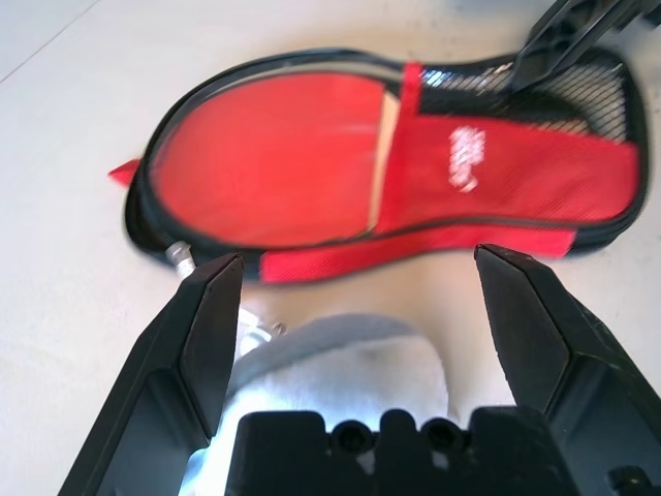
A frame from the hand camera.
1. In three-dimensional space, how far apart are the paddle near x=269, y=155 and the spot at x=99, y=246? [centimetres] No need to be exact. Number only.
11
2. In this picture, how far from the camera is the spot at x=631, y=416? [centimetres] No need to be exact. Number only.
7
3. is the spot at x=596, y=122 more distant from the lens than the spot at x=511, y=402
Yes
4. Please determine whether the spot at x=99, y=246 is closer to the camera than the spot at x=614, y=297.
No
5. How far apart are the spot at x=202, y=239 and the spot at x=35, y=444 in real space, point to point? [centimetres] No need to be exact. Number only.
12
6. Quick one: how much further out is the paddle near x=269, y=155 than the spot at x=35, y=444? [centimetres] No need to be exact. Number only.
7
